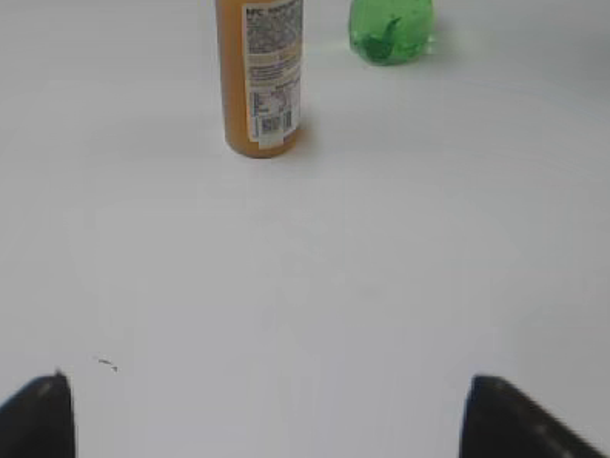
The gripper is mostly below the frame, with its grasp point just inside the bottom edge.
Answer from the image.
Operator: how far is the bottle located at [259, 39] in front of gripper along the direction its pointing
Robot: Close to 34.4 centimetres.
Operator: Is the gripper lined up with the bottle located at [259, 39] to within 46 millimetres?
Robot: Yes
